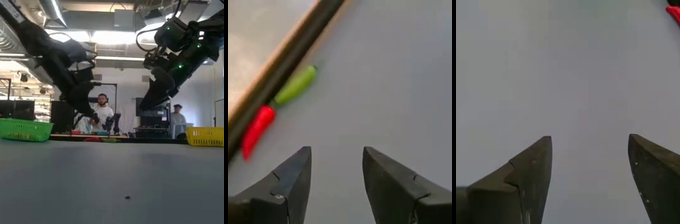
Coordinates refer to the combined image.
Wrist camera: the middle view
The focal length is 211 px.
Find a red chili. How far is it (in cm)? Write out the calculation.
Pixel: (258, 130)
Opposite edges: (242, 153), (271, 107)
Size in the image = √((271 − 242)² + (153 − 107)²) = 54 px
Real size ≈ 5.1 cm
Depth = focal length × real size ÷ size in the image = 211 × 5.1 ÷ 54 = 19.9 cm
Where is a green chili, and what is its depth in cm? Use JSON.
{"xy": [296, 85], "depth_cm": 21.3}
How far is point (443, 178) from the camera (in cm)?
18.1
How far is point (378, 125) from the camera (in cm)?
20.3
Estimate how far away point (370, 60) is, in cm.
23.2
